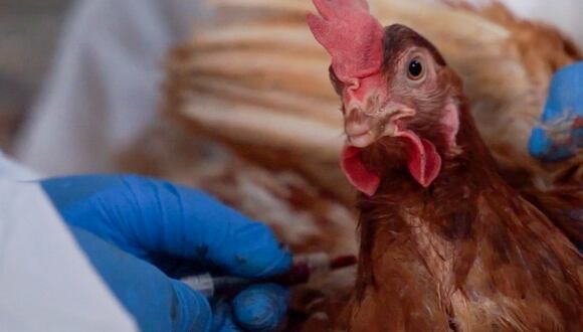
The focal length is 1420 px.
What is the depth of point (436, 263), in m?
0.503
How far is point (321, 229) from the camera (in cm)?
70.1
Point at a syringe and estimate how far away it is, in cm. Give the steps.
Location: (284, 279)
Edges: (190, 287), (355, 261)
Size in the image = sqrt((355 - 190)^2 + (287 - 261)^2) = 167 px
Physical size: about 7.0 cm
Distance = focal length * physical size / size in the image = 1420 * 7.0 / 167 = 59.5 cm
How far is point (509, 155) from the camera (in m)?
0.644
